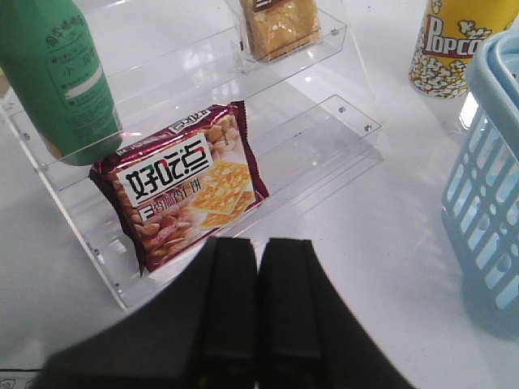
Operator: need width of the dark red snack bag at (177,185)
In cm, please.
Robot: I'd put it at 13.6 centimetres.
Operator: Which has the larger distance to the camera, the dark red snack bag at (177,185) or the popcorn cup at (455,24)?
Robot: The popcorn cup is farther.
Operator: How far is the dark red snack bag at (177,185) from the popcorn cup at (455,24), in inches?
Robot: Somewhere around 15.2 inches.
